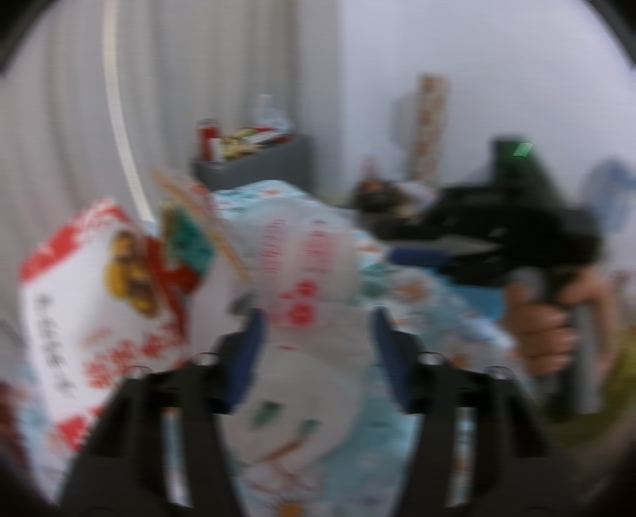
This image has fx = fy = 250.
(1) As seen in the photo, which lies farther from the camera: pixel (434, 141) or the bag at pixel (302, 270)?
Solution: Pixel (434, 141).
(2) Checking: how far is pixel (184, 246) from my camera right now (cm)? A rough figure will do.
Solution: 25cm.
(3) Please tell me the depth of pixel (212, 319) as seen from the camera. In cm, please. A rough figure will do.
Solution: 17cm.
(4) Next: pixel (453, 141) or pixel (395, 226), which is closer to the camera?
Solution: Pixel (395, 226).
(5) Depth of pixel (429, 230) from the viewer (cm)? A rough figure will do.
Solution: 16cm.
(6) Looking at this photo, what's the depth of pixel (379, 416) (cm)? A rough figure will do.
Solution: 16cm.
